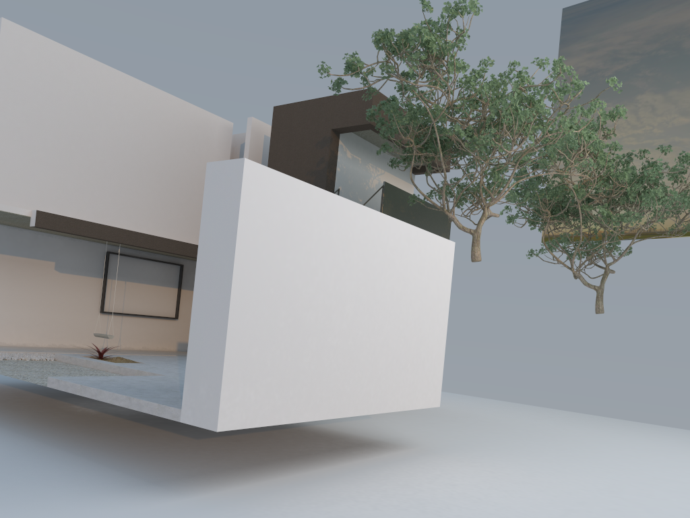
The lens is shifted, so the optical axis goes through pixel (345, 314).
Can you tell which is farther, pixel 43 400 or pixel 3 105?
pixel 3 105

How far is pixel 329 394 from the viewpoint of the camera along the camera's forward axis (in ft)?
20.7

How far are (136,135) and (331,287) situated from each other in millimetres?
8663

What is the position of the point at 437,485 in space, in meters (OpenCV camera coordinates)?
(1.02, 1.87, 6.56)

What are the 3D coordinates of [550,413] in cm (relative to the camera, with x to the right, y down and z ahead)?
(515, 245, 1493)

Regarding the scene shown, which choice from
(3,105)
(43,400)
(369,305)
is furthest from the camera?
(3,105)

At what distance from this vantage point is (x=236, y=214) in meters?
5.12

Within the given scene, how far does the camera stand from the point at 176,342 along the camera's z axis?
46.0ft

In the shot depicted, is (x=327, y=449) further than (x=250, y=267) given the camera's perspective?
Yes

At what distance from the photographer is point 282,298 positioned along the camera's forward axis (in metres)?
5.63

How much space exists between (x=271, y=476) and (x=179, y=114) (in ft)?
33.4

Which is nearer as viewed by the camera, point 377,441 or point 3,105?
point 377,441

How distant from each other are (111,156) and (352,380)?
337 inches

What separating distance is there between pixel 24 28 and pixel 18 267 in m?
4.33

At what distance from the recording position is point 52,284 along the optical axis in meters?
11.5

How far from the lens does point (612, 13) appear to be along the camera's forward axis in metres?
21.1

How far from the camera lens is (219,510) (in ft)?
16.4

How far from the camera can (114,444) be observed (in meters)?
7.02

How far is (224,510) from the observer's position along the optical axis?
16.5 feet

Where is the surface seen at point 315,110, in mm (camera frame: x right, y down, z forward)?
(-632, -4418, 12832)

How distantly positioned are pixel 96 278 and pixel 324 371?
7909 millimetres

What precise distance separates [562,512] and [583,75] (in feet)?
65.7

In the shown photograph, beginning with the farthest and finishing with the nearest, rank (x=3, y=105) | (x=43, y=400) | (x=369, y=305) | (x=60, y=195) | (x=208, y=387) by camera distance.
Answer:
(x=60, y=195), (x=3, y=105), (x=43, y=400), (x=369, y=305), (x=208, y=387)
